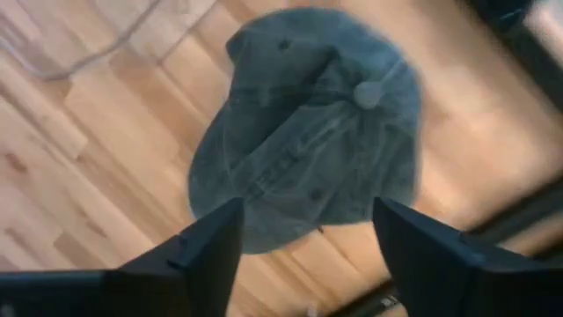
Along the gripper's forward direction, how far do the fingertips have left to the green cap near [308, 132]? 8.2cm.
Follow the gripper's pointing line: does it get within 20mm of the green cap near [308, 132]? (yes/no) yes
